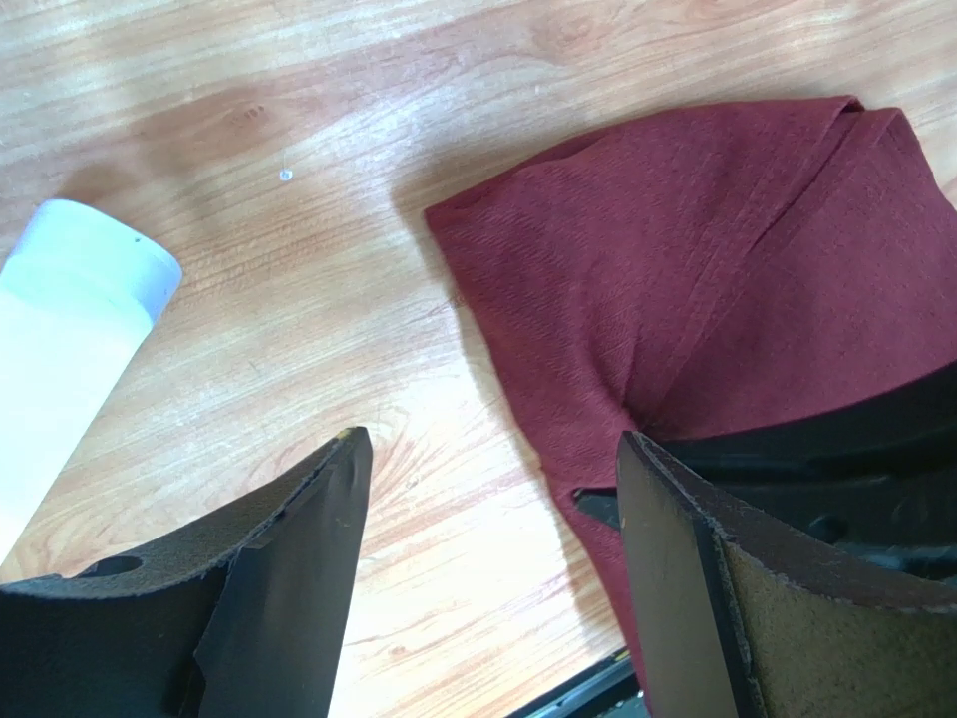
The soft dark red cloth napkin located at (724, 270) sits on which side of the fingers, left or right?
Right

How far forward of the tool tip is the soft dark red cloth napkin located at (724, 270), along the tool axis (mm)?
Approx. 91 mm

